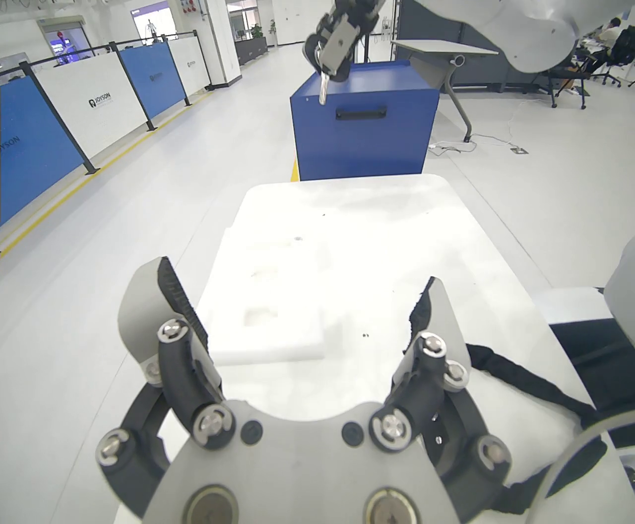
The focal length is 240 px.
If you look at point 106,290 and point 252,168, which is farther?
point 252,168

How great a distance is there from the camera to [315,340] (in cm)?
33.4

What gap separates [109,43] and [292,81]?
10.440 ft

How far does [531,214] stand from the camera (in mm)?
1443

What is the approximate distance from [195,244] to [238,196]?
594 mm

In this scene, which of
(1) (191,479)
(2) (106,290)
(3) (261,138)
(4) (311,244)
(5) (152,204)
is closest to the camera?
(1) (191,479)

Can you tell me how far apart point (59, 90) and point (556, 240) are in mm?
4478

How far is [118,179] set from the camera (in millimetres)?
2425

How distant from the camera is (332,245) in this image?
53.4 cm

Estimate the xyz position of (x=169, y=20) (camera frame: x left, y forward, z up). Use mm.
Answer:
(2863, 4594, 5242)

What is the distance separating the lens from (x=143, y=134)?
11.318 ft

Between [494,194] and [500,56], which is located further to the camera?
[500,56]

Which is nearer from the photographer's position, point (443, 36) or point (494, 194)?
point (494, 194)

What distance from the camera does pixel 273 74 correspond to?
5.49m

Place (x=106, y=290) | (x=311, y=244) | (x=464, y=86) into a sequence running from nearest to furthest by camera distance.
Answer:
(x=311, y=244) < (x=106, y=290) < (x=464, y=86)

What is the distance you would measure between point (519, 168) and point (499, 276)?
212.8 cm

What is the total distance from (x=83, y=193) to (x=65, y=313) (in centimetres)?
173.3

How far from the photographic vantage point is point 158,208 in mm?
1928

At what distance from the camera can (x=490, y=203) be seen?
1556 mm

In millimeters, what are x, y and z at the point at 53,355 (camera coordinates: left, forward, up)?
(1236, 1078, -436)

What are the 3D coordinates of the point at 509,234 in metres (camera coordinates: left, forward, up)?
(-1.207, 1.341, 0.185)

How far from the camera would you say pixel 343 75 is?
0.873 ft

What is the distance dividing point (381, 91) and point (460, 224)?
414 mm
